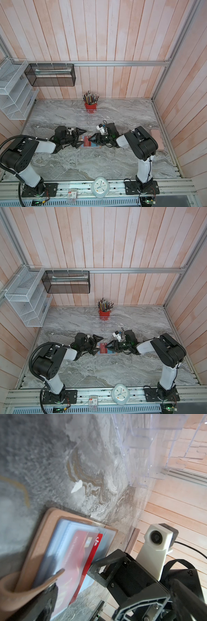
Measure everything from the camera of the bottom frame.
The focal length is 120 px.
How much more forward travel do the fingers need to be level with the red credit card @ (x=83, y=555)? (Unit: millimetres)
about 32 millimeters
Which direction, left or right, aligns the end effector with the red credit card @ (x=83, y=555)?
left
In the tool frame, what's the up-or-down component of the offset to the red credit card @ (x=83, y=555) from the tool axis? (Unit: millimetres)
3 millimeters up
